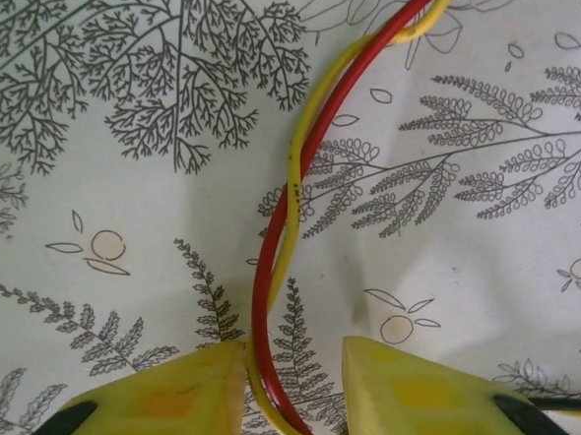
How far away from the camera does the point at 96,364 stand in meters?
0.091

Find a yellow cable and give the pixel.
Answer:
[292,222]

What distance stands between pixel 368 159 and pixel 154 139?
1.95 inches

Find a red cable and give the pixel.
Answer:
(308, 148)

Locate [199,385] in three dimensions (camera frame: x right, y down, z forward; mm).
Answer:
(-17, 31, 71)

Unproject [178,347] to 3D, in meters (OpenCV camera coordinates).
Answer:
(-0.027, 0.032, 0.093)

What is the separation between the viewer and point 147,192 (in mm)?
87

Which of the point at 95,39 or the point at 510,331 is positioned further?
the point at 510,331

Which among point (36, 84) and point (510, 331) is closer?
point (36, 84)

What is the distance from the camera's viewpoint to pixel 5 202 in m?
0.084

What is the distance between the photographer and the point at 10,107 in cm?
8.1

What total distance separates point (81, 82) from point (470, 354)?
0.115 meters

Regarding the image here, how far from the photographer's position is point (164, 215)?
8.8 cm

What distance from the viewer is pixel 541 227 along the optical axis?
0.098 m

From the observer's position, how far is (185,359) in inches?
3.15

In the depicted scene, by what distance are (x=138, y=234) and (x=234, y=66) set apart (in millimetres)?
44

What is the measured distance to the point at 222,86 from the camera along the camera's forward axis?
85mm
